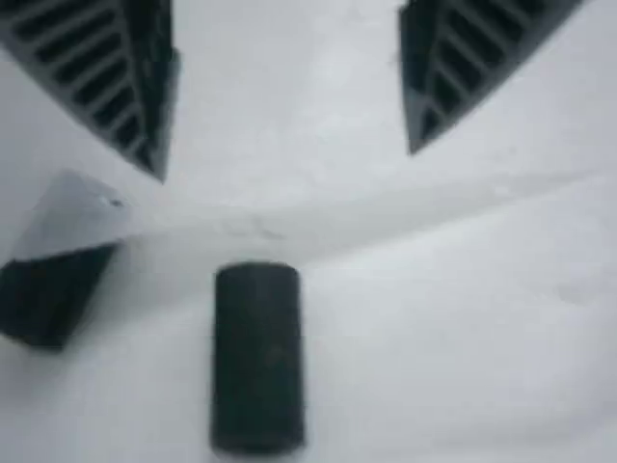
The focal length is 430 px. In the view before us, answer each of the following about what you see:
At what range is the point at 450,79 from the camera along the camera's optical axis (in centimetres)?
7.4

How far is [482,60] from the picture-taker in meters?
0.068

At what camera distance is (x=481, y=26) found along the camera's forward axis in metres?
0.064

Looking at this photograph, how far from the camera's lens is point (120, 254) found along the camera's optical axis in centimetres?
21.2

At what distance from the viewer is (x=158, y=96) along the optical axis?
82 millimetres

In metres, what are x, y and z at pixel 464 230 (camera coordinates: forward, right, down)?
(0.188, 0.063, -0.001)

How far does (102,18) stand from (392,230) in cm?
14.7

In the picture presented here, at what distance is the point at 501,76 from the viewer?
0.069 metres

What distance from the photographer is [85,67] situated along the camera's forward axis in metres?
0.067

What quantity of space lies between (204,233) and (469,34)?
0.523ft

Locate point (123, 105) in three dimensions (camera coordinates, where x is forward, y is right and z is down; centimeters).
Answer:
(7.6, -3.4, -2.2)

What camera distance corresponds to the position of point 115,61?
69mm

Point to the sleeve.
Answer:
(257, 357)
